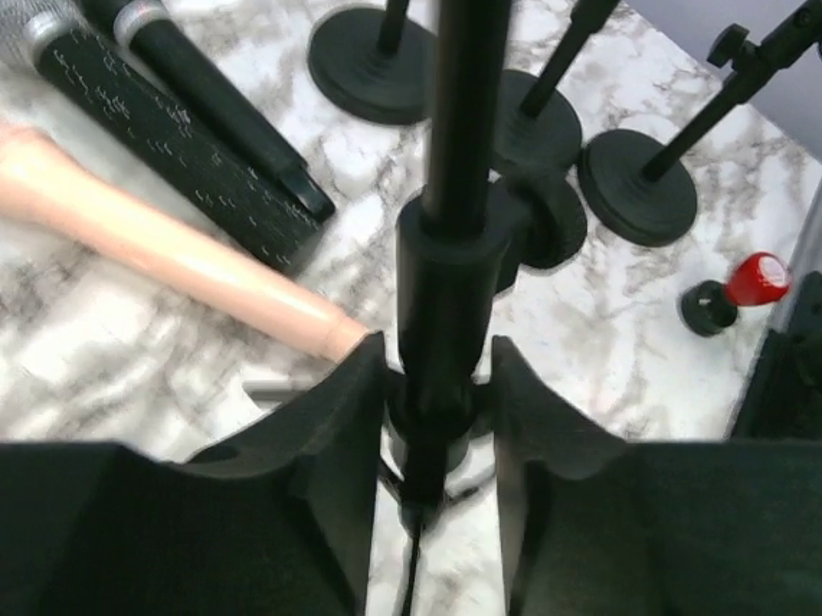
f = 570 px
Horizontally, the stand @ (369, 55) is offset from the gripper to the left.
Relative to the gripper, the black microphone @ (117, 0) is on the left.
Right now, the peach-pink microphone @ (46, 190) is 0.246 m from the gripper tips.
